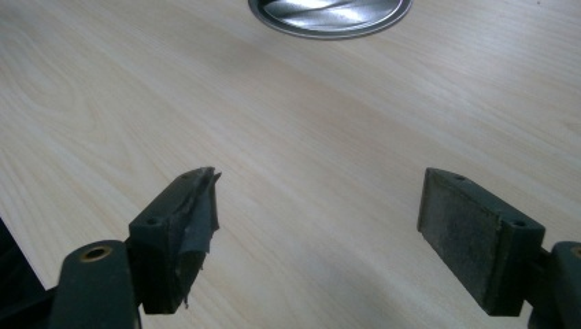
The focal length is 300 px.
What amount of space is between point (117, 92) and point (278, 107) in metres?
0.12

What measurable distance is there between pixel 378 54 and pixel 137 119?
17.7cm

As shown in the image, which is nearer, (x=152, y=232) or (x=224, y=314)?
(x=152, y=232)

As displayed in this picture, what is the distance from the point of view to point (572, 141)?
0.17 m

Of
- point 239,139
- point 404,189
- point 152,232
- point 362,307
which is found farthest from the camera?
point 239,139

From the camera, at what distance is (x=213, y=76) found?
21.6cm

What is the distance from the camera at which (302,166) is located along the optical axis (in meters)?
0.17

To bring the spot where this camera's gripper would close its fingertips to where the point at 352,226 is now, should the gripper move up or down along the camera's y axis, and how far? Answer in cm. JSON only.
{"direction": "down", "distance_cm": 2.5}

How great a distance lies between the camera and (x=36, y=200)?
0.17 meters

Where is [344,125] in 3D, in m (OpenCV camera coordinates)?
(0.034, -0.024, 0.185)

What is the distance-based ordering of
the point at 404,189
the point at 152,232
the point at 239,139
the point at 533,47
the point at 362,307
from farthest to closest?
the point at 533,47 > the point at 239,139 > the point at 404,189 > the point at 362,307 > the point at 152,232

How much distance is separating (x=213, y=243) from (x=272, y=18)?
0.19 m

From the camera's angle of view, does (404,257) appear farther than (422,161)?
No

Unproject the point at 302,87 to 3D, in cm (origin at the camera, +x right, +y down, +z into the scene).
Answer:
(0.8, -5.3, 20.5)

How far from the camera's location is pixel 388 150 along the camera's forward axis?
0.17 m

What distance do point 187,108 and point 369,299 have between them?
0.516 feet

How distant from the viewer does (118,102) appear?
0.675 ft

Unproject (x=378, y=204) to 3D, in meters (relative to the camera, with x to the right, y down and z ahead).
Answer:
(0.046, 0.021, 0.154)

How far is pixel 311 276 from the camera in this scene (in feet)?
0.45

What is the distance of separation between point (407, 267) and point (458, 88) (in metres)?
0.13

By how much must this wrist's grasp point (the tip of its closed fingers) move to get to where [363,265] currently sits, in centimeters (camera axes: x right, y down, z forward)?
(2.5, 4.0, 2.6)

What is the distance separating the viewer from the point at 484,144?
0.17 metres

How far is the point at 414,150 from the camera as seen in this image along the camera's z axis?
0.17m

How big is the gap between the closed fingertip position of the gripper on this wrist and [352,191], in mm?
54

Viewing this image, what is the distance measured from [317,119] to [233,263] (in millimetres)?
99

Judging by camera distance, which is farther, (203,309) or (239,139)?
(239,139)

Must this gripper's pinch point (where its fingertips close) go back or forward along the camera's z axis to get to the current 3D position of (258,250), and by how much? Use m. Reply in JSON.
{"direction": "forward", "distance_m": 0.032}
